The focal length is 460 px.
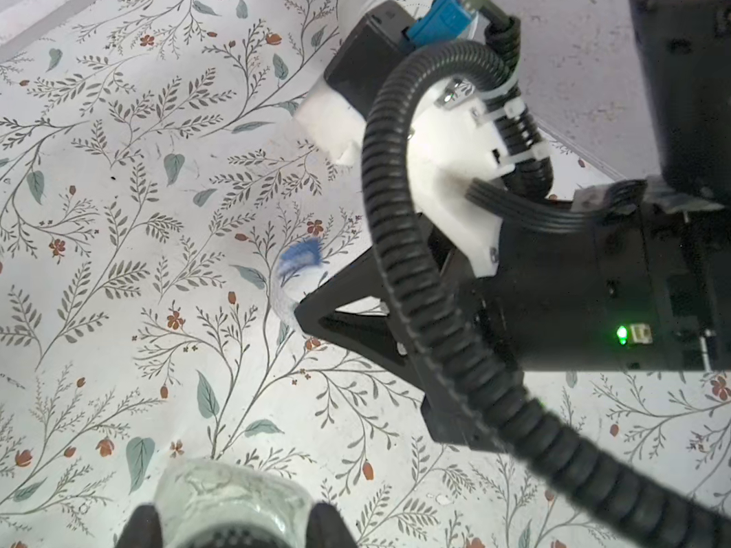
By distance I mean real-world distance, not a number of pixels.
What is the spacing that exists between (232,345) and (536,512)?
0.233m

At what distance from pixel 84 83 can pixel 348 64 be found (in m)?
0.346

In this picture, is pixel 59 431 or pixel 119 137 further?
pixel 119 137

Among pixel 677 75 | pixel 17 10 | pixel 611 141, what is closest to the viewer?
pixel 677 75

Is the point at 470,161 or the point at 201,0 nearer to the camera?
the point at 470,161

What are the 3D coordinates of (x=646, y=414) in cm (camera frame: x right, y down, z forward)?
(19.8, 9.8, 41.3)

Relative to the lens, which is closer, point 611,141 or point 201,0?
point 201,0

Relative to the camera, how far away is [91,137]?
14.06 inches

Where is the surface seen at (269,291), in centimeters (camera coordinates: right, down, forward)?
(-7.7, 1.3, 35.4)

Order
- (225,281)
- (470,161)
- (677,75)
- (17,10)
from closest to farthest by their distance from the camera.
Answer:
(677,75) < (470,161) < (225,281) < (17,10)

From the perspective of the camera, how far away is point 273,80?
42.8 centimetres

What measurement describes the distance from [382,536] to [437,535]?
0.123ft

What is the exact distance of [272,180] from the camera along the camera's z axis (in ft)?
1.279

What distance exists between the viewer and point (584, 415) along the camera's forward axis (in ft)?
1.304

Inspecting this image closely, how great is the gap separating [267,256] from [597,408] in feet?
0.885

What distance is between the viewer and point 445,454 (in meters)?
0.350

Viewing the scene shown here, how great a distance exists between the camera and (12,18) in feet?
1.249

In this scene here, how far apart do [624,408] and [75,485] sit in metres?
0.400

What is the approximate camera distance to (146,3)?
16.75 inches

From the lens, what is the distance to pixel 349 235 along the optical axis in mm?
391

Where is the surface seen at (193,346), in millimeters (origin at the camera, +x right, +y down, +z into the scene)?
(-128, 51, 322)

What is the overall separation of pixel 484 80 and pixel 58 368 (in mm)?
310

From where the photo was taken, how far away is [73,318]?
0.995ft
